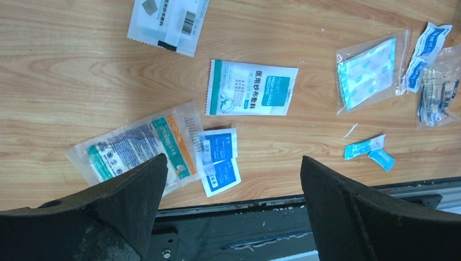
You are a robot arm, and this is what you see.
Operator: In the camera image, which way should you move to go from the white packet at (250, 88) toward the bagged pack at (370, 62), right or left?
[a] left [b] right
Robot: [b] right
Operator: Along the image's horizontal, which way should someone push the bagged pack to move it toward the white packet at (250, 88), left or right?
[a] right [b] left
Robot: [b] left
